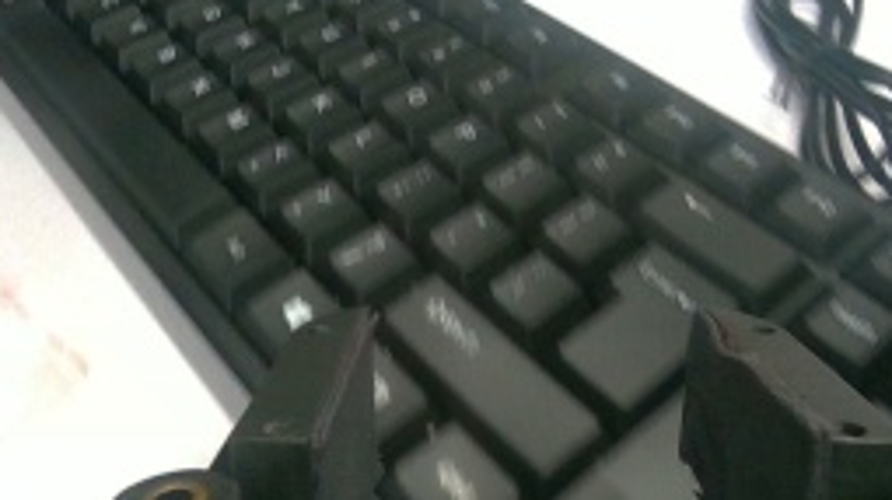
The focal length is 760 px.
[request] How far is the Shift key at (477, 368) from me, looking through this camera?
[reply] Its depth is about 13.9 centimetres.
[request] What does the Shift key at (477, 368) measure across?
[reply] Roughly 1.6 centimetres.
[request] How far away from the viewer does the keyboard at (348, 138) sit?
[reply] I'd estimate 17.8 centimetres.
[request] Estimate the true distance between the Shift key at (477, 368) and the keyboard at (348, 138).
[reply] My estimate is 7.1 centimetres.
